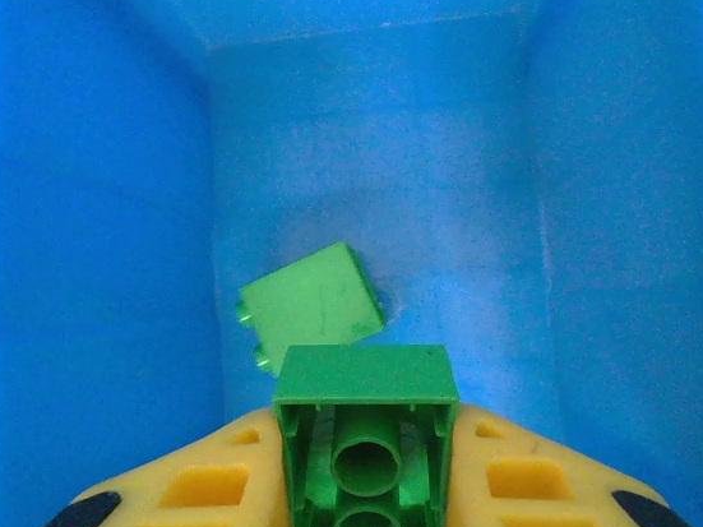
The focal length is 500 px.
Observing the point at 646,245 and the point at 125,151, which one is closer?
the point at 646,245

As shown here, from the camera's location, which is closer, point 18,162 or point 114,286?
point 18,162

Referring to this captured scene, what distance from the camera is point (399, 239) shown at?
0.191 m

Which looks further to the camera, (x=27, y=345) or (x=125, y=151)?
(x=125, y=151)

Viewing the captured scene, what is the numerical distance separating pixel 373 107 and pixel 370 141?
0.53 inches

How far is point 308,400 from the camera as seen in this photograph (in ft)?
0.260

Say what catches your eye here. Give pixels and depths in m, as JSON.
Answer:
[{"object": "green brick", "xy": [365, 383], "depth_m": 0.082}]

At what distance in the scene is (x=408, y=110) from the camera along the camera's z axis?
0.194 m

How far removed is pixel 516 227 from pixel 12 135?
0.515ft

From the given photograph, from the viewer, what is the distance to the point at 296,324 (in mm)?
163

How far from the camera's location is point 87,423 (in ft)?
0.390

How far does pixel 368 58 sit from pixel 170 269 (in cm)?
11.2

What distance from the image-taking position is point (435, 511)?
82 millimetres

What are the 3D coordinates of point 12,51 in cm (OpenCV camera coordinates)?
(-7.1, -4.5, 10.4)

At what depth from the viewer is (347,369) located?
8.5 cm

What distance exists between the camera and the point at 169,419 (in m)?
0.155

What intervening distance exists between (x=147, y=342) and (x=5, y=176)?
0.207 ft

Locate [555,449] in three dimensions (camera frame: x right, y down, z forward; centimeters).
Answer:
(3.1, 2.8, 7.4)
